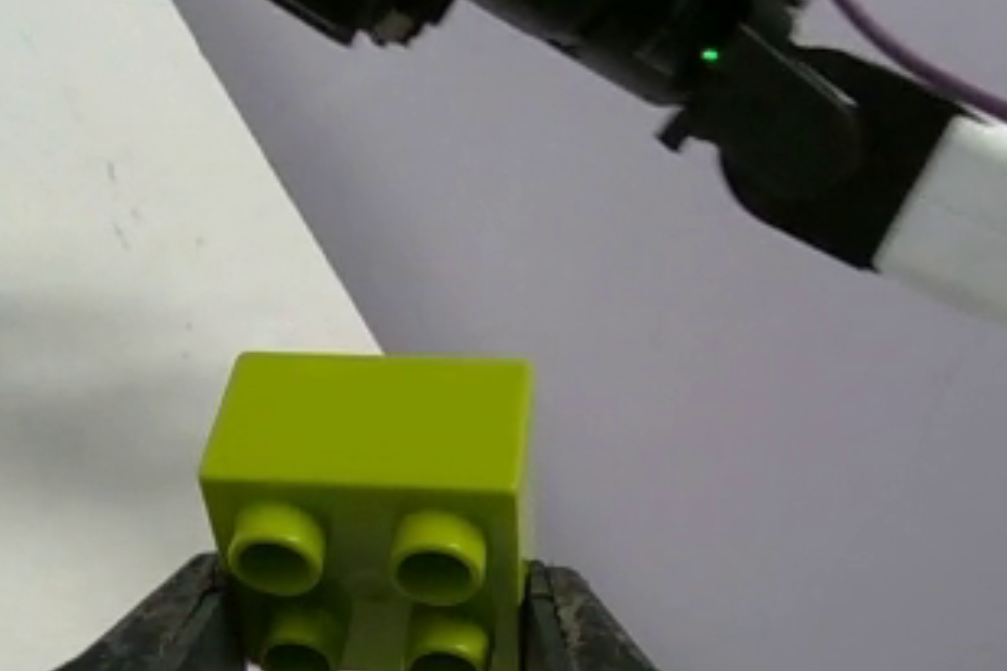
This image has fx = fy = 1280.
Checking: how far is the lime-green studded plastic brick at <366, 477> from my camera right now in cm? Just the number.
12.3
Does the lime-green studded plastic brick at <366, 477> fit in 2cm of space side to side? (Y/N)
N
